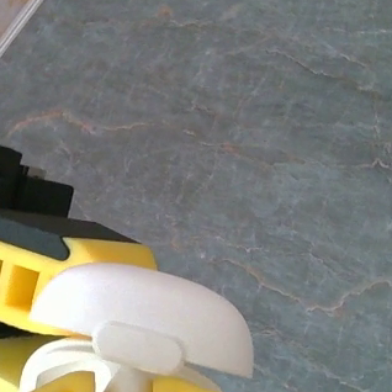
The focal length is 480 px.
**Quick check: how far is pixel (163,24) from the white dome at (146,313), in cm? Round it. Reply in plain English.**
Close to 48 cm.

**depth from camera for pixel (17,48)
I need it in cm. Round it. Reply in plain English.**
I'd say 58 cm.

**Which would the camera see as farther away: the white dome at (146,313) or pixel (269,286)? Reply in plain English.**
It would be pixel (269,286).

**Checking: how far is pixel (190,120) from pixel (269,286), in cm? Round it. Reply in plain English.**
Close to 18 cm.

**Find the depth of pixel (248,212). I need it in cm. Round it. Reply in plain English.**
Its depth is about 42 cm.

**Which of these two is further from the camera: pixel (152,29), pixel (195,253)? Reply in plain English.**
Pixel (152,29), I'd say.

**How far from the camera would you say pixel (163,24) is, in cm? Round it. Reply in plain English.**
Close to 52 cm.

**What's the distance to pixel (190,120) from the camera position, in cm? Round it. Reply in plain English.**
About 47 cm.

